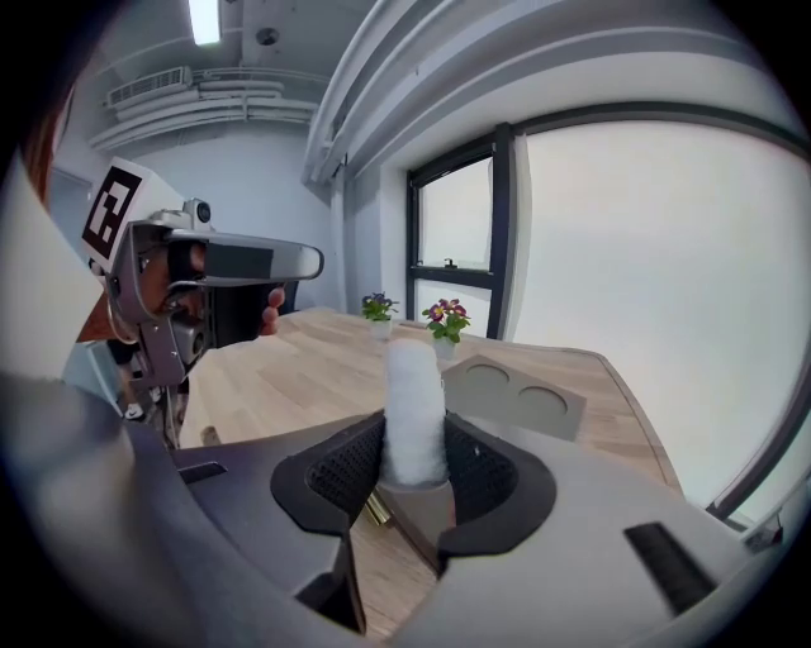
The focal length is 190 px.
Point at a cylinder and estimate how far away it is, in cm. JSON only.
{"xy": [413, 403], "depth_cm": 10.2}
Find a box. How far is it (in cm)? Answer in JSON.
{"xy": [513, 395], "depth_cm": 27.8}
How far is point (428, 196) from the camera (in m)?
1.340
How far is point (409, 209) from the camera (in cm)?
146.4
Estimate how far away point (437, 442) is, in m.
0.092
